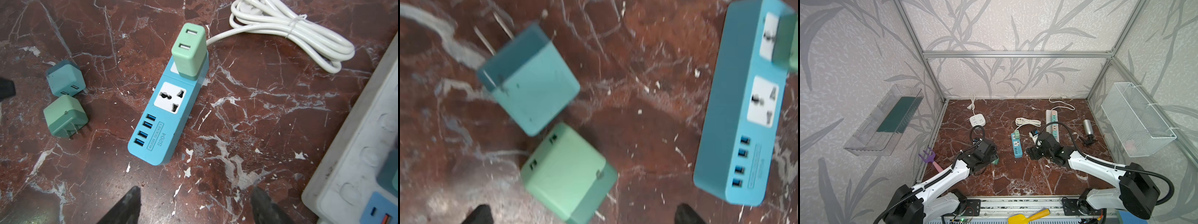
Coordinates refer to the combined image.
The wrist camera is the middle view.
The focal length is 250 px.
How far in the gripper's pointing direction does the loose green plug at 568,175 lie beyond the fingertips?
4.3 centimetres
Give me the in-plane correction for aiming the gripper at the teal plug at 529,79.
left by 2.7 centimetres, up by 2.8 centimetres
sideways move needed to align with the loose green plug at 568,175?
left by 0.8 centimetres
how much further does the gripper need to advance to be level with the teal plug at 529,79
5.6 centimetres
